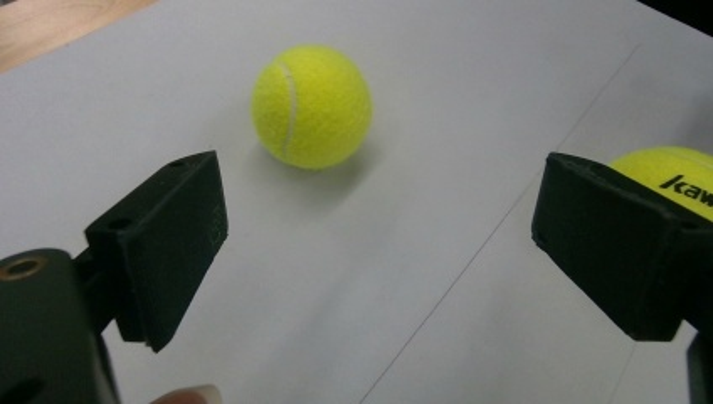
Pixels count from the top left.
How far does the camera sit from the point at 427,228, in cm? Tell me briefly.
Roughly 21.3 centimeters.
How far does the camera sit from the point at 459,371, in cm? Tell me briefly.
Roughly 17.9 centimeters.
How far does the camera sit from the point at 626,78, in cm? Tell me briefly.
Roughly 29.3 centimeters.
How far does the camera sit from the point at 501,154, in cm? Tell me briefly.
Roughly 24.4 centimeters.
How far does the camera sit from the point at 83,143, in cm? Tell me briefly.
Roughly 21.8 centimeters.
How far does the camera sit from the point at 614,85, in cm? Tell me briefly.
Roughly 28.8 centimeters.
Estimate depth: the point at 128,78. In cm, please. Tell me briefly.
Depth: 24.5 centimeters.
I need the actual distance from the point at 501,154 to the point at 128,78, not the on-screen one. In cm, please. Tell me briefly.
~25.7 centimeters
